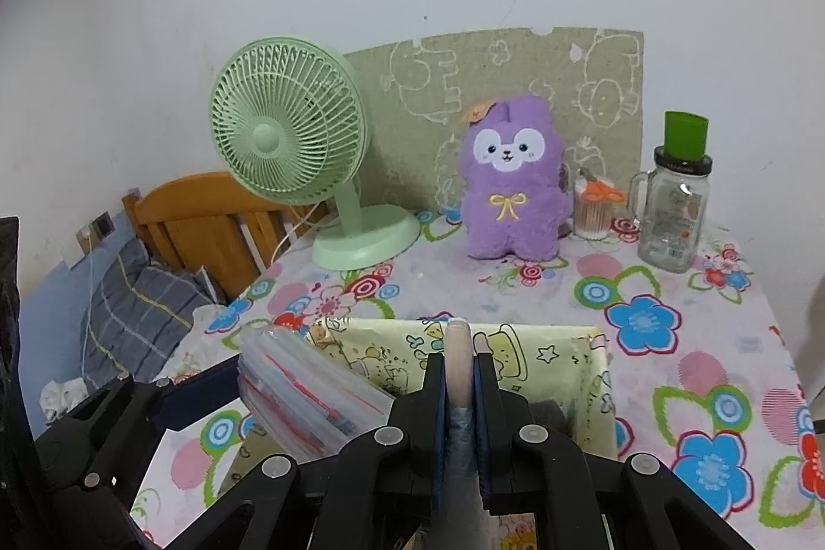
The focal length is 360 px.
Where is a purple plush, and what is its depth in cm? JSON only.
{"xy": [513, 207], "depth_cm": 41.9}
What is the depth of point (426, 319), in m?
0.38
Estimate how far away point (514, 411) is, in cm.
9.0
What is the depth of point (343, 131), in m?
0.35
